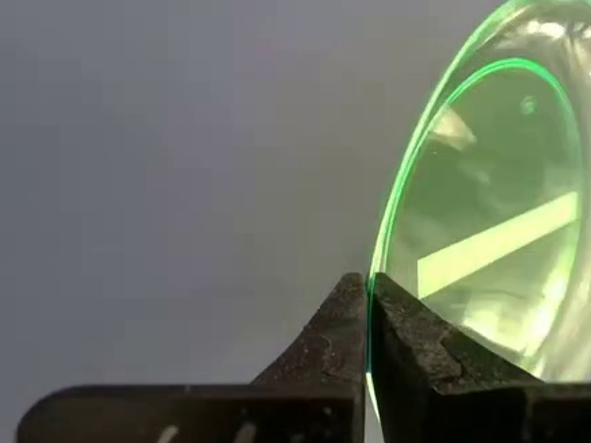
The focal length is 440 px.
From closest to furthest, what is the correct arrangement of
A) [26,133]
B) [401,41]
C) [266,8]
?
[26,133], [266,8], [401,41]

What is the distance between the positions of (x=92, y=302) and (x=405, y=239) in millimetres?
96

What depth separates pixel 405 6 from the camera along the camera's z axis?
0.13 m

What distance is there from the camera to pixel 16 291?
89 millimetres

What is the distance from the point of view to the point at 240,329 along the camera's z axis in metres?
0.12

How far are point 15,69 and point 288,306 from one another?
0.08 metres

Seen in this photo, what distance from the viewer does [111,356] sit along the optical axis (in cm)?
10.2

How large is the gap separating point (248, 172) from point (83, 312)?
1.92 inches

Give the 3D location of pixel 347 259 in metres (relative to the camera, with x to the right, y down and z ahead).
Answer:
(0.016, 0.012, 0.135)

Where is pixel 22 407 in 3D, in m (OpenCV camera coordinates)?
(-0.056, 0.038, 0.093)

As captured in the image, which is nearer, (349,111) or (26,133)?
(26,133)

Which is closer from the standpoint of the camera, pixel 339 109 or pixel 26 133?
pixel 26 133

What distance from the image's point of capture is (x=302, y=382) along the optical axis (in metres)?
0.06

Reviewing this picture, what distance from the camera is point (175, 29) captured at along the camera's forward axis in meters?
0.10

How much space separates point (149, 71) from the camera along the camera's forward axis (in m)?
0.10

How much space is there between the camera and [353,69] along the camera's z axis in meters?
0.12

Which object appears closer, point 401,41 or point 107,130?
point 107,130

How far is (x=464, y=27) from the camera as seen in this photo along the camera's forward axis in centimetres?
14.5

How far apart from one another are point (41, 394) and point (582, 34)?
0.24m

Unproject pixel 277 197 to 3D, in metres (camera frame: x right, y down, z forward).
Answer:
(-0.005, -0.006, 0.117)

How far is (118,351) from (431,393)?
0.07 m

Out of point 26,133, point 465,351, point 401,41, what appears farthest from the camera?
point 401,41
